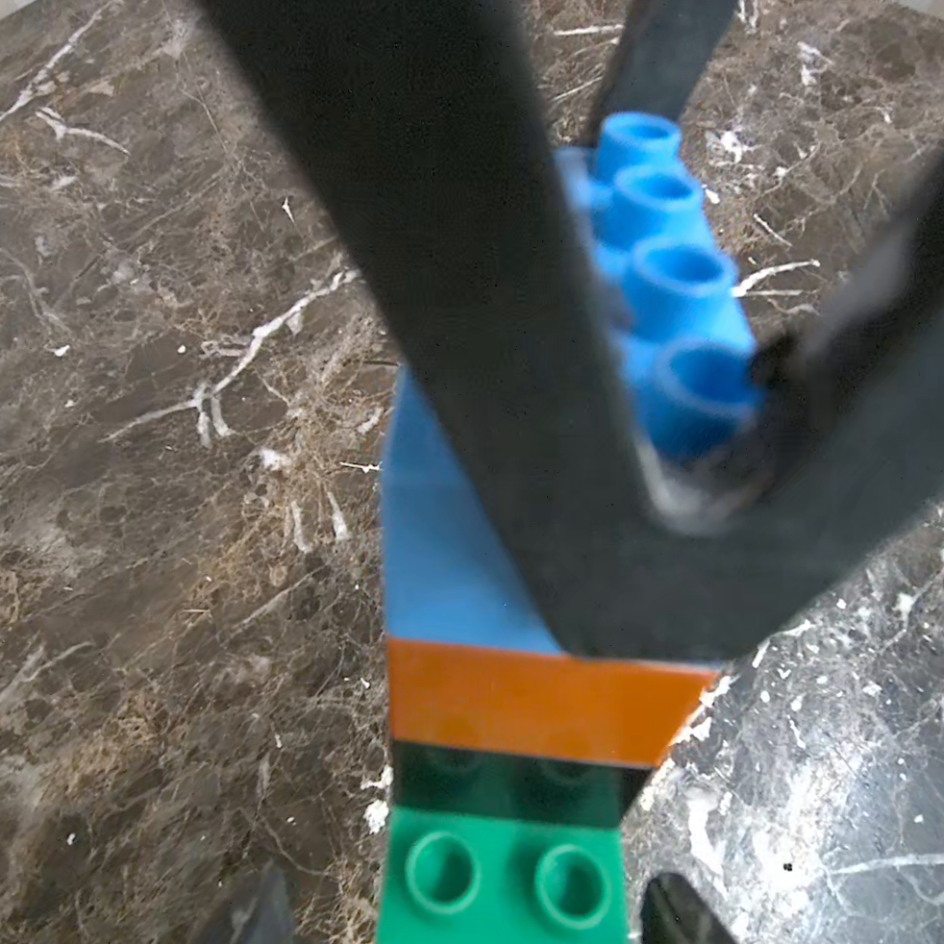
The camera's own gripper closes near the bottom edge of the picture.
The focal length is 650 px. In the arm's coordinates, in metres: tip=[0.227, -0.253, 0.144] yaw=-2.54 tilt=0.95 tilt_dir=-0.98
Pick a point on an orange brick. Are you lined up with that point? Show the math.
Orange brick: pixel (544, 709)
Going straight down, the gripper lands at: (459, 909)
Offset right in the image ≈ 0.008 m
Offset up in the image ≈ 0.017 m
Image right, in the arm's axes = (cos(yaw), sin(yaw)) = (cos(-2.54), sin(-2.54)) = (-0.824, -0.566)
Image up, in the arm's axes = (-sin(yaw), cos(yaw)) = (0.566, -0.824)
Move = offset right × image right + offset up × image up = 0.008 × (-0.824, -0.566) + 0.017 × (0.566, -0.824) = (0.003, -0.019) m
Target = tip + move = (0.227, -0.253) + (0.003, -0.019) = (0.230, -0.272) m
Distance to move = √(0.003² + (-0.019)²) = 0.019 m
Lined up (within 0.02 m)? 0.019 < 0.02, so yes
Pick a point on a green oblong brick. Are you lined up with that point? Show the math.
Green oblong brick: pixel (503, 891)
Going straight down, the gripper lands at: (459, 909)
Offset right in the image ≈ 0.005 m
Offset up in the image ≈ 0.002 m
Image right, in the arm's axes = (cos(yaw), sin(yaw)) = (cos(-2.54), sin(-2.54)) = (-0.824, -0.566)
Image up, in the arm's axes = (-sin(yaw), cos(yaw)) = (0.566, -0.824)
Move = offset right × image right + offset up × image up = 0.005 × (-0.824, -0.566) + 0.002 × (0.566, -0.824) = (-0.003, -0.004) m
Target = tip + move = (0.227, -0.253) + (-0.003, -0.004) = (0.224, -0.257) m
Distance to move = √((-0.003)² + (-0.004)²) = 0.005 m
Lined up (within 0.02 m)? 0.005 < 0.02, so yes
